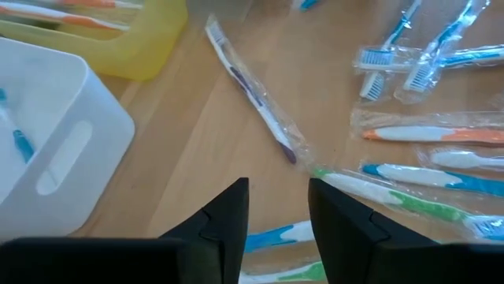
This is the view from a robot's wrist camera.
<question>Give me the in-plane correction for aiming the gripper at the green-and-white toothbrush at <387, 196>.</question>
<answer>Right by 9.2 centimetres, down by 4.8 centimetres</answer>
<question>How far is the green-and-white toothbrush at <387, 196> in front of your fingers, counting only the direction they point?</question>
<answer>7.4 centimetres</answer>
